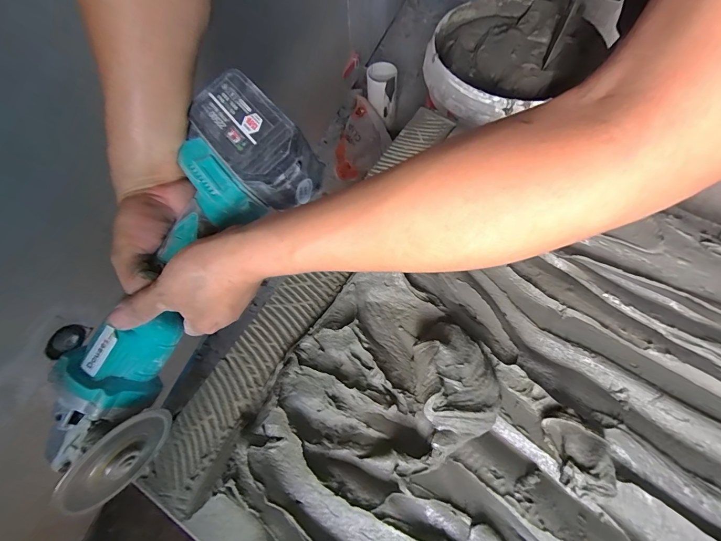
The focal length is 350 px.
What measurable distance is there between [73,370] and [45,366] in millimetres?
190

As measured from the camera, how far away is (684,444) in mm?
332

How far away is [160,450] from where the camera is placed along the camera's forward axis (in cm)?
34.2

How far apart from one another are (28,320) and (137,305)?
0.217 metres

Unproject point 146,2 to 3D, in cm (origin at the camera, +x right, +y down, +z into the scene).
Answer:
(-15.3, -19.1, 24.8)

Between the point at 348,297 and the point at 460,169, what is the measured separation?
25.2 centimetres

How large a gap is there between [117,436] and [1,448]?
24.5cm

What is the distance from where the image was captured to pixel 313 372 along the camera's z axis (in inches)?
14.19

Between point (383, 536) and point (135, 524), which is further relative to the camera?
point (135, 524)

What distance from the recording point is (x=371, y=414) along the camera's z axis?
0.348m

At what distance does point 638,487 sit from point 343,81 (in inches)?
39.91

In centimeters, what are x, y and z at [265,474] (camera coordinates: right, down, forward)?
(-8.8, 19.0, 32.5)

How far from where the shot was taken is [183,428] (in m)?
0.350

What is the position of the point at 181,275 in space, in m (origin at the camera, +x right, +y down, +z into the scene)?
(-0.131, 0.004, 0.254)

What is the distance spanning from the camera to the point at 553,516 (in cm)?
30.2

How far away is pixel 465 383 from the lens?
0.332 m

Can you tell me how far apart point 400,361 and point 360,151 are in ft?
2.180

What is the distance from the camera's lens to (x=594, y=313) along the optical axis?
379 mm

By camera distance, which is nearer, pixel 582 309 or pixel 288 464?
pixel 288 464

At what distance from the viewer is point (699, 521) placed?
301 mm

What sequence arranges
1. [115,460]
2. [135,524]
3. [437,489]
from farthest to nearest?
1. [135,524]
2. [437,489]
3. [115,460]

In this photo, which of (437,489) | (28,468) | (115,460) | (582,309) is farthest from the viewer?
(28,468)

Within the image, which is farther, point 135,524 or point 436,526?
point 135,524
